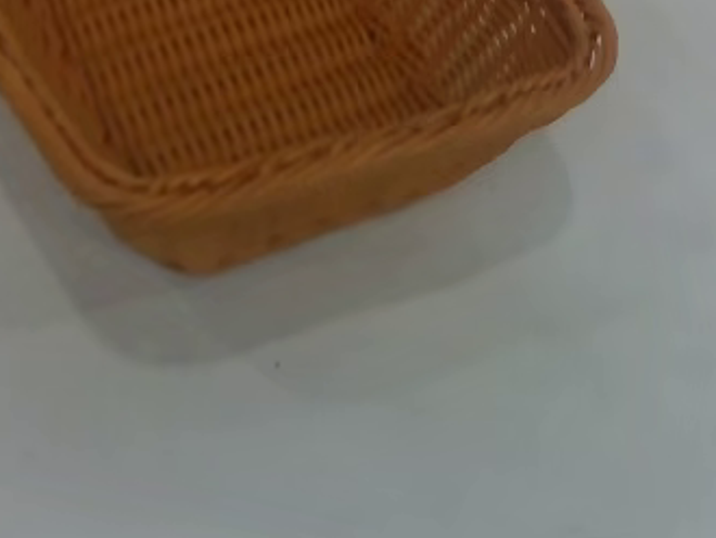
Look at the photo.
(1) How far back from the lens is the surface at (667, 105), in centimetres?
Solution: The depth is 56.5 centimetres.
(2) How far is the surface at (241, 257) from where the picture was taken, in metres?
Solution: That's 0.482 metres.
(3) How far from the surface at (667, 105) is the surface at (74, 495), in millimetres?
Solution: About 296 millimetres, straight-line.
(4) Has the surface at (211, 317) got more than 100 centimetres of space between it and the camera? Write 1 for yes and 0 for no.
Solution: 0
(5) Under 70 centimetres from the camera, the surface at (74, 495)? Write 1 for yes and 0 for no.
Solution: 1
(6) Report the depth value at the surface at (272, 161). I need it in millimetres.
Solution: It's roughly 416 millimetres from the lens.
